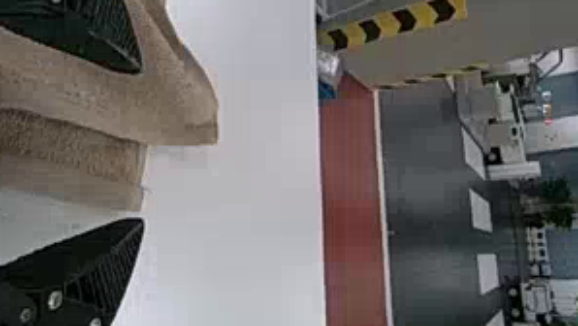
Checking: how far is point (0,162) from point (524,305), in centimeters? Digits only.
934.7
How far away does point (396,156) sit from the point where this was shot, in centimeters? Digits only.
340.9
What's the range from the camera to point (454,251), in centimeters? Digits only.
471.9
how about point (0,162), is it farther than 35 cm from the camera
no
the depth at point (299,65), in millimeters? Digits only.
440
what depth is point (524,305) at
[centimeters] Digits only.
790.4
